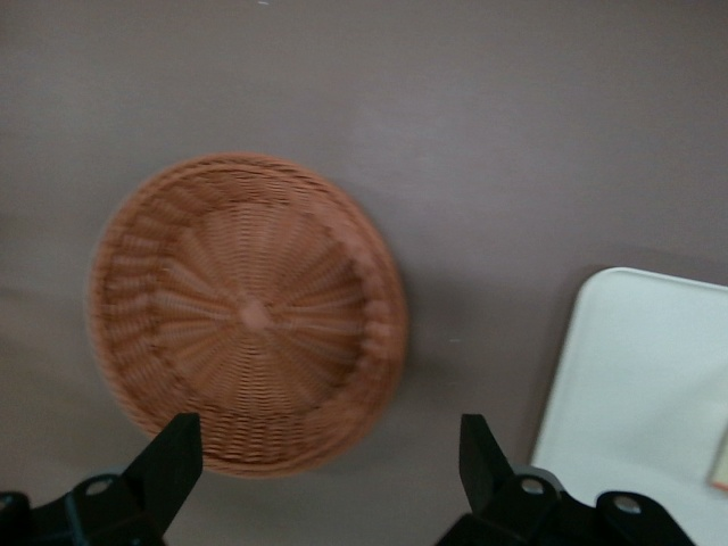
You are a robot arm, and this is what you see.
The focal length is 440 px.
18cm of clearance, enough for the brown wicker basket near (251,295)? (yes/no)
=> no
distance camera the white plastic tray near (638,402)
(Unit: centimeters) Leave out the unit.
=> 40.7
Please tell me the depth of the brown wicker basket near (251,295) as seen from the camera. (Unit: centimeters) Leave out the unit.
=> 42.7
